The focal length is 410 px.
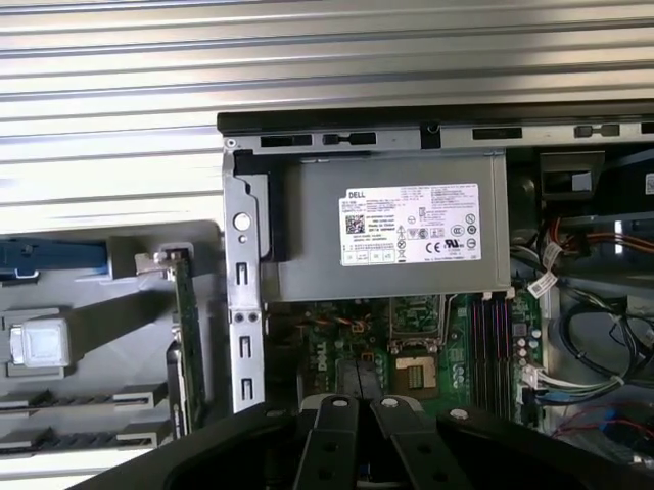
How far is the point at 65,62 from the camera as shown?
0.373 metres

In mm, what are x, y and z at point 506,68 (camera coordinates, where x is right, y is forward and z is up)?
(166, 371, 167)

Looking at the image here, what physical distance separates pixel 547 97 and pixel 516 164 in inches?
2.82

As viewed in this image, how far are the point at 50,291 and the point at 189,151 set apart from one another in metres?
0.182

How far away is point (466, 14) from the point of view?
36.9 centimetres

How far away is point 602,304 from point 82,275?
46.0 cm

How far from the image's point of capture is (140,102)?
37.4 centimetres

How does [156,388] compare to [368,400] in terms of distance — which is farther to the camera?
[156,388]

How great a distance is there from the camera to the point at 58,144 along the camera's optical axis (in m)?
0.376

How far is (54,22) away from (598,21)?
503 mm

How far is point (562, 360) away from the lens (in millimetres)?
379

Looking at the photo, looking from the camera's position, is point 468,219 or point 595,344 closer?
point 468,219

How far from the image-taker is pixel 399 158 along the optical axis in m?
0.222

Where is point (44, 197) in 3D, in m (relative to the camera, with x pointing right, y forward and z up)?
(-0.267, 0.376, 0.049)

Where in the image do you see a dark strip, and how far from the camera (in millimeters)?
[87,396], 370 millimeters

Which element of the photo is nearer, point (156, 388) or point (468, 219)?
point (468, 219)

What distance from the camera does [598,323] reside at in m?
0.373

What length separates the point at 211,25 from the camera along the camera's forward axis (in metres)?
0.372
